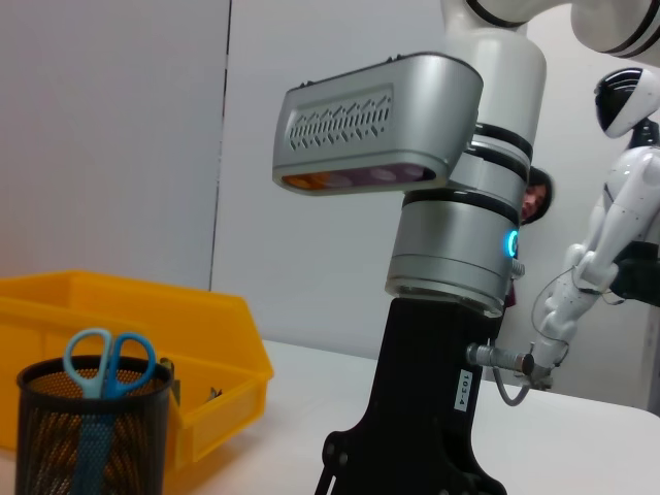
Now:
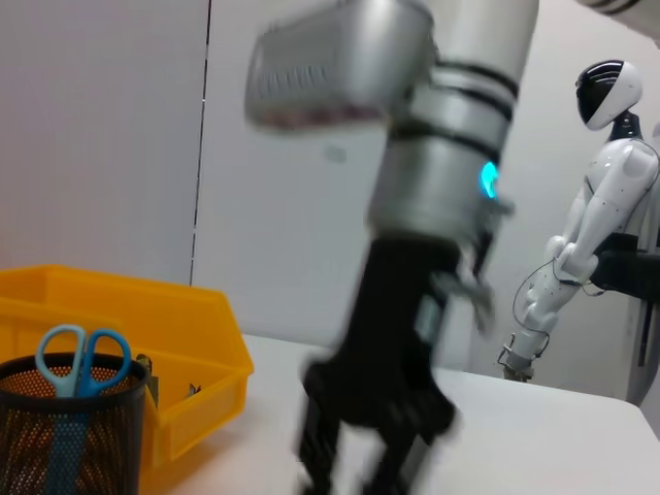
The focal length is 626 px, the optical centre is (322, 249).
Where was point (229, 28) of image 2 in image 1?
[249, 38]
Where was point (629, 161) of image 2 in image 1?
[649, 169]
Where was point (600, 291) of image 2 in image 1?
[620, 300]
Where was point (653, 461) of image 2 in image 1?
out of view
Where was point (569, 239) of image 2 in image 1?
[589, 248]
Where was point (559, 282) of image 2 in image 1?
[578, 290]
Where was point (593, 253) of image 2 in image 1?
[613, 261]
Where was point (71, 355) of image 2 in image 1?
[98, 358]
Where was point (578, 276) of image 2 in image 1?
[597, 285]
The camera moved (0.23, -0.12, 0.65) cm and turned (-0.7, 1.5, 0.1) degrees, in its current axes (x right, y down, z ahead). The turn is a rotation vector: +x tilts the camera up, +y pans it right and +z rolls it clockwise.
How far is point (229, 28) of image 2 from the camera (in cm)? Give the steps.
Same point in image 1: (249, 38)
Lens distortion: small
Corrected for the turn = (249, 38) rotated by (0.7, -1.5, -0.1) degrees = (232, 29)
Disparity in x = 232 − 229 = 3 px, too small to triangulate
Depth ≈ 85.0 cm
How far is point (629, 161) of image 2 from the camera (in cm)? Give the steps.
Same point in image 1: (649, 169)
Lens distortion: small
Corrected for the turn = (649, 169) rotated by (0.7, -1.5, -0.1) degrees = (629, 162)
Disparity in y = 162 − 161 = 1 px, too small to triangulate
Depth ≈ 174.2 cm
